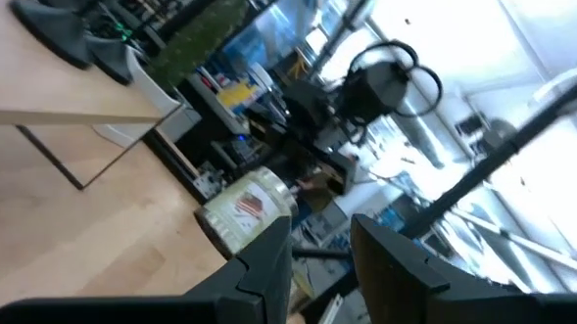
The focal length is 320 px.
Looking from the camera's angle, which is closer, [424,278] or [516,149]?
[424,278]

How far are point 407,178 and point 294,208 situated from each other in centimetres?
471.2

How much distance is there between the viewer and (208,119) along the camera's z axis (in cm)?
110.9

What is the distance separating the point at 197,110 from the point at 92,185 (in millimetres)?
702

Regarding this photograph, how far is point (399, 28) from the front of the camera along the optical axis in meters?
3.894

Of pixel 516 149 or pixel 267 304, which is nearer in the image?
pixel 267 304

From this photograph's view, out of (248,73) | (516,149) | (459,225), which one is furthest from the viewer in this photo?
(459,225)

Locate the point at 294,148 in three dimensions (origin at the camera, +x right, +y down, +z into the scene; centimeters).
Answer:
(0.7, -1.7, 39.3)

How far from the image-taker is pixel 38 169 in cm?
37.3

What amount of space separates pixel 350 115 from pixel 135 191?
0.373 metres

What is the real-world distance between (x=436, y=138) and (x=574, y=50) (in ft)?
6.711

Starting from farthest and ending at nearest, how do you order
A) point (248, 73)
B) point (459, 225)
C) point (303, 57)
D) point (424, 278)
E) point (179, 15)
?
point (459, 225) → point (303, 57) → point (248, 73) → point (179, 15) → point (424, 278)

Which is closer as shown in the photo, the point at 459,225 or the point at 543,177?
the point at 543,177

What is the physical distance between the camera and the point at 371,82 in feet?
1.226

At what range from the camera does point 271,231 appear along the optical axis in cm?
9.0

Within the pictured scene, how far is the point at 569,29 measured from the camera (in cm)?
246.1

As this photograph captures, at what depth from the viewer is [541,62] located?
9.191ft

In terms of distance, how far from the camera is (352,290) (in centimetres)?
78.6

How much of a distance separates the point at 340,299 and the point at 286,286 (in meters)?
0.775

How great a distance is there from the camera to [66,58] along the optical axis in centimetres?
26.4

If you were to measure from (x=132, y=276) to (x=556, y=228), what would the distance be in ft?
16.073

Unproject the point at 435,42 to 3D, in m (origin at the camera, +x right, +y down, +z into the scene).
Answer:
(1.668, -1.354, 3.607)

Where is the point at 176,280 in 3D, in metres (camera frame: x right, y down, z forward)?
(-0.160, 0.170, 0.448)
